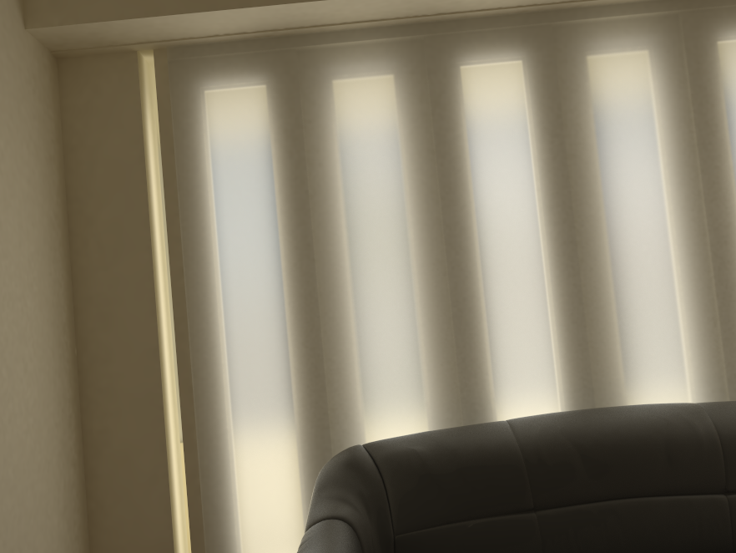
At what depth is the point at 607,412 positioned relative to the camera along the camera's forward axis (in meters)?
2.81

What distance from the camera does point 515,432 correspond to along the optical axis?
9.03 feet

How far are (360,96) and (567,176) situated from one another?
3.06 feet

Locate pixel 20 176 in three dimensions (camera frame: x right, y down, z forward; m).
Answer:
(-1.29, -0.37, 2.72)

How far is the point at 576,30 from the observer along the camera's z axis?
3.17 metres

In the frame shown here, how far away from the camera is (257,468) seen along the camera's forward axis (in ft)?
9.99

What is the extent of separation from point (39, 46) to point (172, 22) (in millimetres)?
569

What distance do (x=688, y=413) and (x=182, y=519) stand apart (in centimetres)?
212

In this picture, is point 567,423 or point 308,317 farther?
point 308,317

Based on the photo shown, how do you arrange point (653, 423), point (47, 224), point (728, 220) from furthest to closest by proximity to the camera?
point (728, 220)
point (47, 224)
point (653, 423)

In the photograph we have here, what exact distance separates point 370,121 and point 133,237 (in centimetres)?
112

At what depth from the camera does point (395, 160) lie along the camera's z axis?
313 cm

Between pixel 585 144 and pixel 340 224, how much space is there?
1.09 metres

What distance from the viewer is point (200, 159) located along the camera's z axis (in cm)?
313

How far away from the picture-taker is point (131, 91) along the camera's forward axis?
3168 millimetres

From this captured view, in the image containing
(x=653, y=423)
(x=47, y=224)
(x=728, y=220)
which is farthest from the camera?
(x=728, y=220)

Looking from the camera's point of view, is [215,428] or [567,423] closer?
[567,423]

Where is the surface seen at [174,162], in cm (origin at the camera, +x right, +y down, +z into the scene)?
(-83, -49, 315)

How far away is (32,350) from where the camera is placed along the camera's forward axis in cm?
269

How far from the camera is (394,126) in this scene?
3141 millimetres

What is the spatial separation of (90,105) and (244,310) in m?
1.11

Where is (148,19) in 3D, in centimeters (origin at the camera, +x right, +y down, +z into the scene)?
(-87, -101, 290)

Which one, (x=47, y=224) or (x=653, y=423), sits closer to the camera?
(x=653, y=423)
